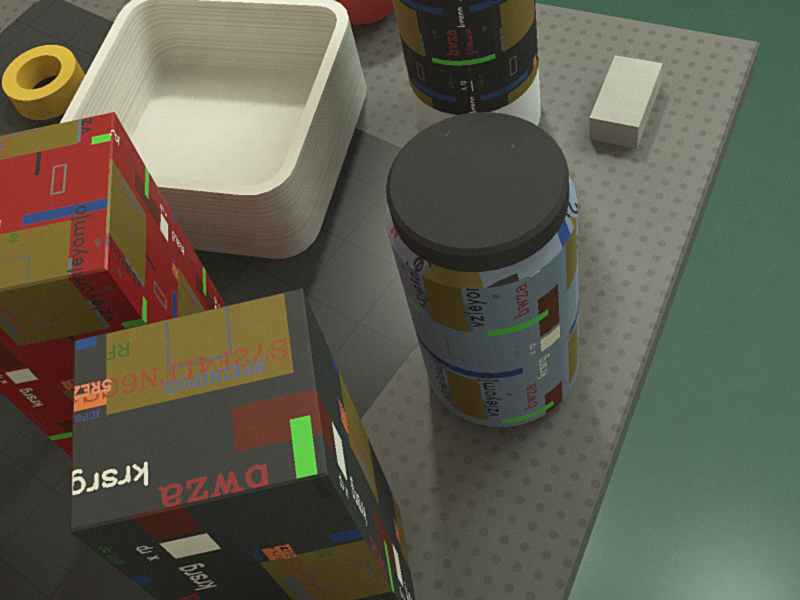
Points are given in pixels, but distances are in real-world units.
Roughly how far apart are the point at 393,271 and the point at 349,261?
1.07 inches

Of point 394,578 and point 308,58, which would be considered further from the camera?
point 308,58

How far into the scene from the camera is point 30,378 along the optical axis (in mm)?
379

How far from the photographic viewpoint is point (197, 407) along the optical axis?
29.5 cm

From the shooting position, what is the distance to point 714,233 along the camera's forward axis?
4.427 ft

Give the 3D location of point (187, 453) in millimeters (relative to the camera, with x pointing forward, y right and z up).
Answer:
(287, -62, -45)

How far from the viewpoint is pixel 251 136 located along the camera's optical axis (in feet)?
2.051

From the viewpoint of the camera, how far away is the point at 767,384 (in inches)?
48.02

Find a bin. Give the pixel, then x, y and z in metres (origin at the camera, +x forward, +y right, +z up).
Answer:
(234, 113), at (0.639, -0.107, 0.121)

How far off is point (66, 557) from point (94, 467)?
23.2 cm

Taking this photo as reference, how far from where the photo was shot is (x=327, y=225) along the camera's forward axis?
1.907 ft

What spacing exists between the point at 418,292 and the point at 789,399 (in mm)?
933

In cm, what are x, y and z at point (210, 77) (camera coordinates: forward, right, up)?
(66.0, -12.7, 14.9)

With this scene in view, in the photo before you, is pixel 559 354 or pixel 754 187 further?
pixel 754 187

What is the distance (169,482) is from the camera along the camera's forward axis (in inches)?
11.15

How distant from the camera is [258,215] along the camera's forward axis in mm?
539

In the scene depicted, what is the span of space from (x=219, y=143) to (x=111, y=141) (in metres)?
0.268

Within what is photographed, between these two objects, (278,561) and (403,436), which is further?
(403,436)
